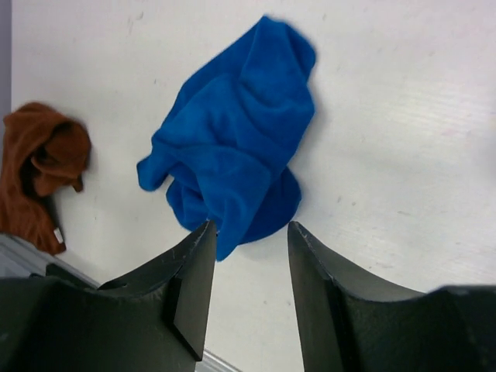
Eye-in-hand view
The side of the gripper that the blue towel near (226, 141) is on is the left.
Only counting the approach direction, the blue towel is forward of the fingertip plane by 159 mm.
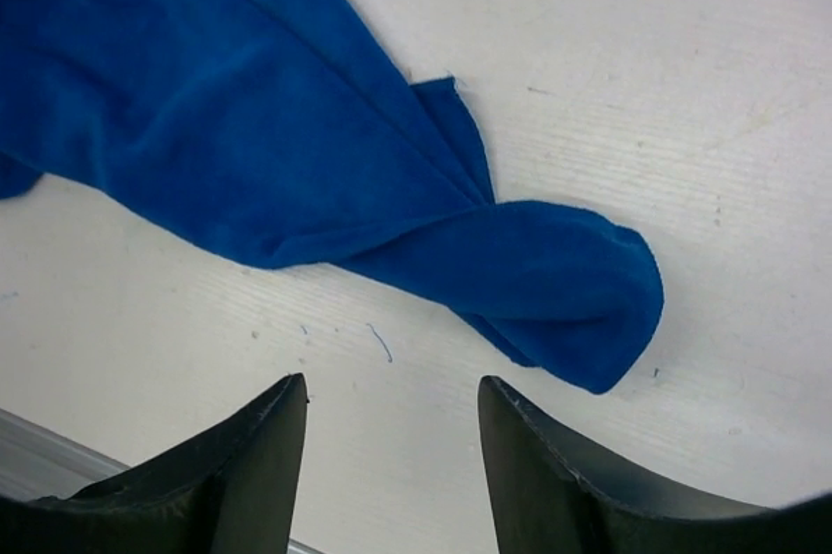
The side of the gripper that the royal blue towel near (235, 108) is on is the left.
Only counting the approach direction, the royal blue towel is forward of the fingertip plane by 189 mm.
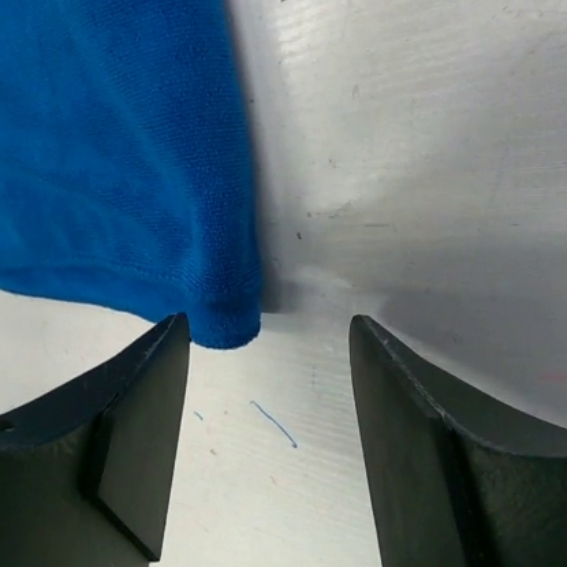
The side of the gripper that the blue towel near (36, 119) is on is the left.
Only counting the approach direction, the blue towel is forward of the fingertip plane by 91 mm.
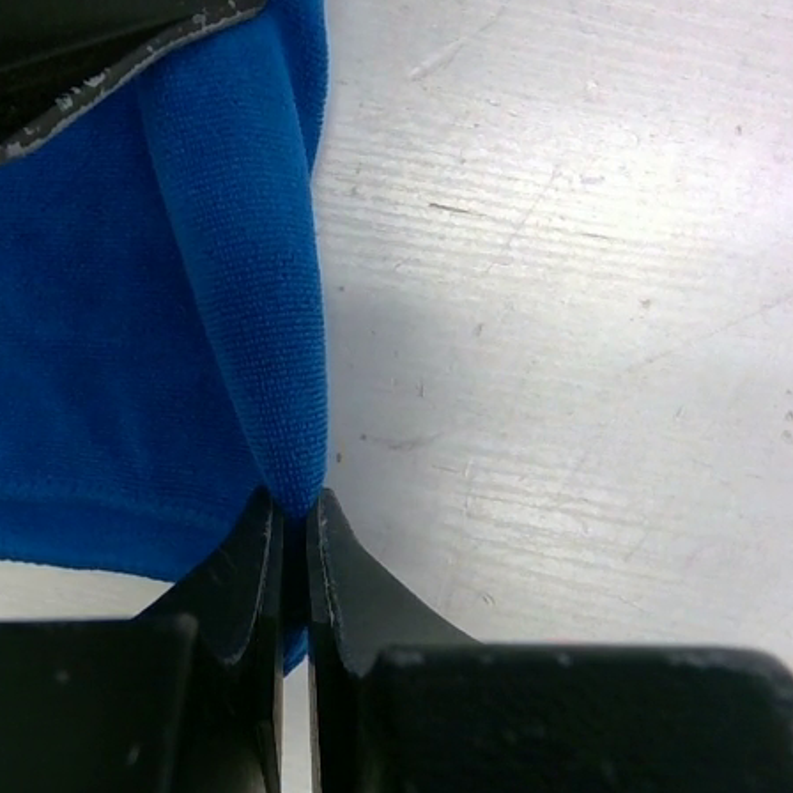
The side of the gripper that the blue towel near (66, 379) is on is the left.
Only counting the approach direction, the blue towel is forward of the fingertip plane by 38 mm.
